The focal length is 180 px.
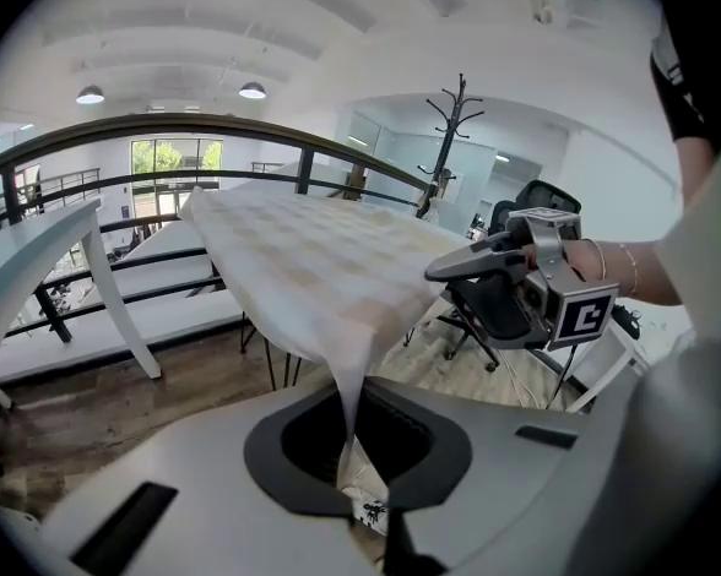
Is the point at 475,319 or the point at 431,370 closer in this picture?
the point at 475,319

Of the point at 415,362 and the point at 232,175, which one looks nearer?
the point at 232,175

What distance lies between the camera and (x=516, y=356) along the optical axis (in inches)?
52.21

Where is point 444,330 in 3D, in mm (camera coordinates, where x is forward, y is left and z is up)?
(1380, -663, -332)

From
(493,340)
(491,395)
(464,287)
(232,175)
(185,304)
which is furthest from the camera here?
(491,395)

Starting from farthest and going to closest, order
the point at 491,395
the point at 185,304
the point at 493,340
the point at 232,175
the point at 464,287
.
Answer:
the point at 491,395 → the point at 185,304 → the point at 232,175 → the point at 464,287 → the point at 493,340

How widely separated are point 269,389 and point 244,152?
6.369 m

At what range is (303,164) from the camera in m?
0.786

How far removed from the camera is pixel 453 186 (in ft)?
10.699

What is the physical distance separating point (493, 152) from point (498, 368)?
3.766 meters

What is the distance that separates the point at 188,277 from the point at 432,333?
1605mm

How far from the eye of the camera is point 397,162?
3.854m

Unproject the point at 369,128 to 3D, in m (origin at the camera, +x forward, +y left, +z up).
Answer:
(3.323, -0.242, 3.509)

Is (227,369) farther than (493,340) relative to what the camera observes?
Yes

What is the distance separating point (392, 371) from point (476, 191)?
3704 millimetres

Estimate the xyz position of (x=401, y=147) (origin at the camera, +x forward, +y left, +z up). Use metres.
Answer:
(3.721, -0.998, 3.300)

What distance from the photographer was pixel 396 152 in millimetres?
3811

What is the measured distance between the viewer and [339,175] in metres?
2.545

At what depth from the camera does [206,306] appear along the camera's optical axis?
0.801 metres

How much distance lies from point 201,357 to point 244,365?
221 millimetres

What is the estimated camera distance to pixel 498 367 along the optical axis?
45.60 inches

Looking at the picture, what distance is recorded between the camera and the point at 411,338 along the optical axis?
120.3 centimetres

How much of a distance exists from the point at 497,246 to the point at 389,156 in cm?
496.5
